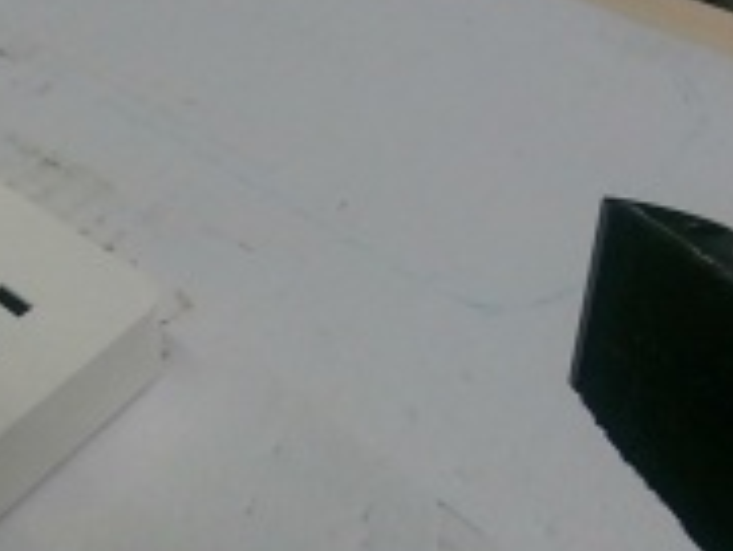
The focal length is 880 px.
Comparing point (289, 540) with point (330, 99), the nearer to the camera is point (289, 540).
The image puts point (641, 265) at a depth of 10.7 centimetres.
Measured in 3D, the distance from point (641, 265) to point (54, 66) is 28.4 centimetres.
From the camera, point (346, 176) is more distant than point (228, 403) by 7.5 centimetres.
Point (281, 111) appears at a camera distance of 33.3 centimetres.
Straight-line distance, point (289, 540) to point (281, 111): 17.6 centimetres.
Point (54, 66) appears at a camera distance of 33.2 centimetres.
